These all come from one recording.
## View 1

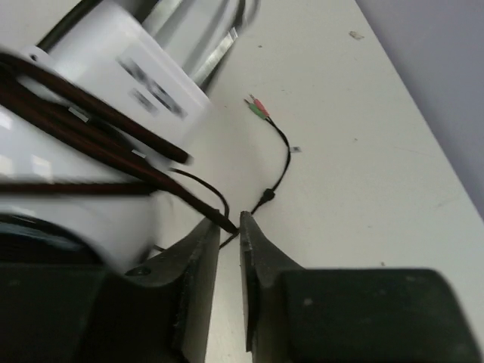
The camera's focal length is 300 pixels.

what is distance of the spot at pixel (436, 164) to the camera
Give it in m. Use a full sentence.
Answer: As far as I can tell, the spot at pixel (436, 164) is 0.518 meters from the camera.
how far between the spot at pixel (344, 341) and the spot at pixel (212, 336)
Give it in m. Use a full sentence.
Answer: The Euclidean distance from the spot at pixel (344, 341) to the spot at pixel (212, 336) measures 0.354 meters.
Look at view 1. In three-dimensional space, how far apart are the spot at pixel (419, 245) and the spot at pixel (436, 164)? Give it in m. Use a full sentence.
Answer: Measured point to point, the spot at pixel (419, 245) and the spot at pixel (436, 164) are 0.164 meters apart.
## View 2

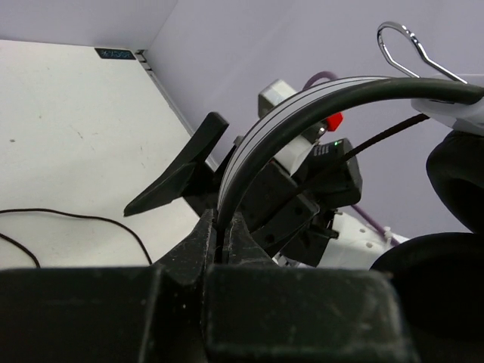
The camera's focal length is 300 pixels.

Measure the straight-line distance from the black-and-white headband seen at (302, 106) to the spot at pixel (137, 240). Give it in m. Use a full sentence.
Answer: In the real scene, the black-and-white headband seen at (302, 106) and the spot at pixel (137, 240) are separated by 0.492 meters, point to point.
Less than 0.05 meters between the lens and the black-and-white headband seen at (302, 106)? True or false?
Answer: False
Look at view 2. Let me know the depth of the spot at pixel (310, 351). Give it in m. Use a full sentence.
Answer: The z-distance from the camera to the spot at pixel (310, 351) is 0.029 meters.
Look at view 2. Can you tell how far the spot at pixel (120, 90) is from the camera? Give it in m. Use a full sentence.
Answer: The depth of the spot at pixel (120, 90) is 0.701 meters.
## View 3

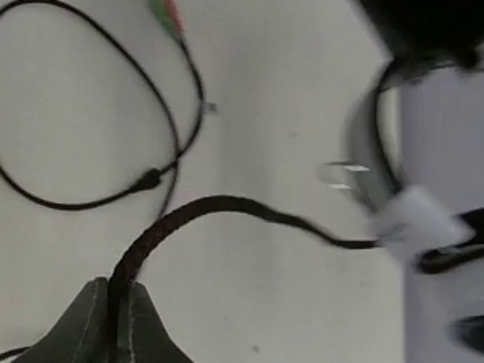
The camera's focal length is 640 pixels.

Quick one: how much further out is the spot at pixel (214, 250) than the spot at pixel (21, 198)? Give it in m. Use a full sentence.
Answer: The depth of the spot at pixel (214, 250) minus the depth of the spot at pixel (21, 198) comes out to 0.114 meters.
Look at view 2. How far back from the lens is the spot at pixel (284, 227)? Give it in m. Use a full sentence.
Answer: The photo places the spot at pixel (284, 227) at a depth of 0.246 meters.
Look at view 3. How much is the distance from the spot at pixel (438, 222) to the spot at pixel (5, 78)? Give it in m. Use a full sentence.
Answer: Measured point to point, the spot at pixel (438, 222) and the spot at pixel (5, 78) are 0.304 meters apart.
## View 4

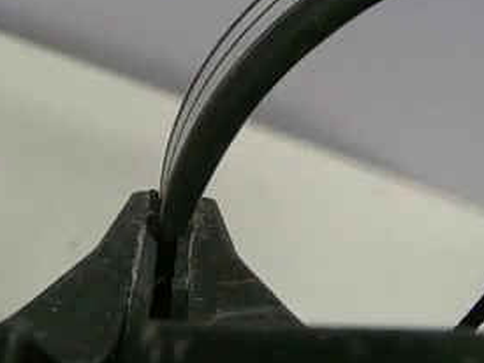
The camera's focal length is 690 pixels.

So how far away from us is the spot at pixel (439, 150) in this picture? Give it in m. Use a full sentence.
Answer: The spot at pixel (439, 150) has a depth from the camera of 0.657 meters.
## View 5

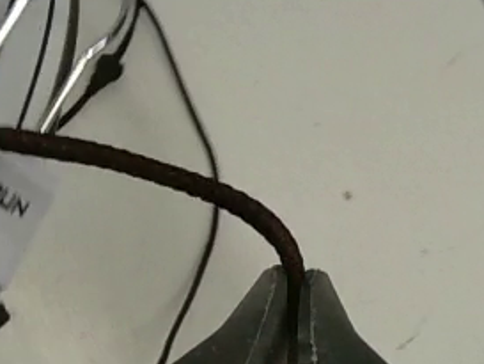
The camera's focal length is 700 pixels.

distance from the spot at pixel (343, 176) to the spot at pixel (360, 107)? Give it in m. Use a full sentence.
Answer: Taking depth into account, the spot at pixel (343, 176) and the spot at pixel (360, 107) are 0.059 meters apart.
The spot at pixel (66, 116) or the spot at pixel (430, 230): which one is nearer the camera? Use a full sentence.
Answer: Between the spot at pixel (66, 116) and the spot at pixel (430, 230), the lens is nearest to the spot at pixel (66, 116).
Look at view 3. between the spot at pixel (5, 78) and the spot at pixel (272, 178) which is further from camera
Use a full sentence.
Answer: Checking the spot at pixel (5, 78) against the spot at pixel (272, 178), the farther from the camera turns out to be the spot at pixel (272, 178).
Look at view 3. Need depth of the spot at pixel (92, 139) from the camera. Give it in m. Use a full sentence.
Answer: Along the camera's viewing axis, the spot at pixel (92, 139) is 0.485 meters out.
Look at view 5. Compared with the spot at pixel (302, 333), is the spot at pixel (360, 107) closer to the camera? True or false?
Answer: False
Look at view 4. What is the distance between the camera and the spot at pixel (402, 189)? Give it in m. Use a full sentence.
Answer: Relative to the camera, the spot at pixel (402, 189) sits at a depth of 0.699 meters.
